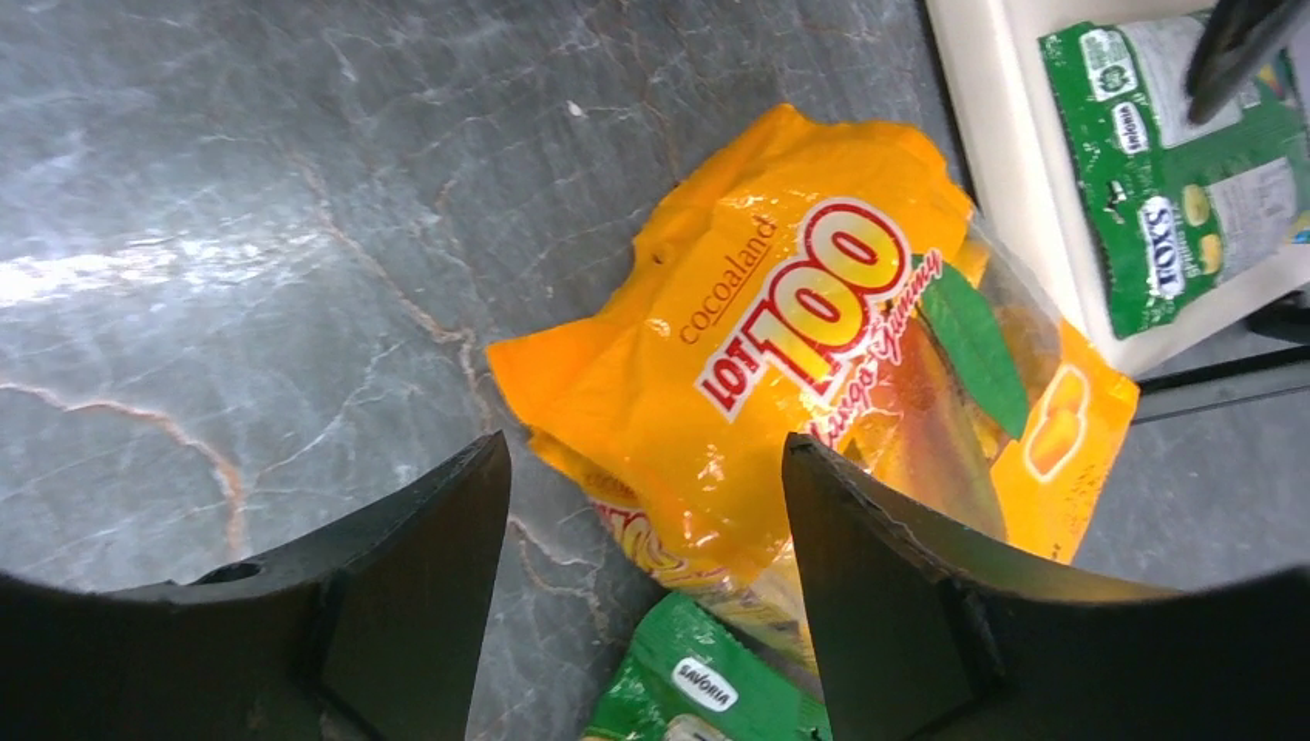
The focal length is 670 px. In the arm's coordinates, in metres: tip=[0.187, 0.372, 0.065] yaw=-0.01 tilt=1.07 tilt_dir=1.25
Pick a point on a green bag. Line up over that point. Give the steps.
Green bag: pixel (697, 690)
Going straight down, the gripper lands at: (635, 447)
Error right in the image ~ 0.039 m
Error up in the image ~ -0.072 m
Image right, in the arm's axes = (cos(yaw), sin(yaw)) = (cos(-0.01), sin(-0.01)) = (1.000, -0.010)
Image up, in the arm's axes = (-sin(yaw), cos(yaw)) = (0.010, 1.000)
Move = error right * image right + error up * image up = 0.039 * (1.000, -0.010) + (-0.072) * (0.010, 1.000) = (0.038, -0.072) m
Goal = tip + move = (0.187, 0.372) + (0.038, -0.072) = (0.225, 0.300) m
Length of the move = sqrt(0.038**2 + (-0.072)**2) = 0.081 m
Lined up before moving (within 0.02 m)? 0.081 >= 0.02, so no
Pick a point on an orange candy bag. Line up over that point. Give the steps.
Orange candy bag: pixel (825, 312)
Going straight down, the gripper lands at: (635, 447)
Error right in the image ~ 0.049 m
Error up in the image ~ 0.033 m
Image right, in the arm's axes = (cos(yaw), sin(yaw)) = (cos(-0.01), sin(-0.01)) = (1.000, -0.010)
Image up, in the arm's axes = (-sin(yaw), cos(yaw)) = (0.010, 1.000)
Move = error right * image right + error up * image up = 0.049 * (1.000, -0.010) + 0.033 * (0.010, 1.000) = (0.049, 0.033) m
Goal = tip + move = (0.187, 0.372) + (0.049, 0.033) = (0.236, 0.405) m
Length of the move = sqrt(0.049**2 + 0.033**2) = 0.059 m
Lined up before moving (within 0.02 m)? 0.059 >= 0.02, so no
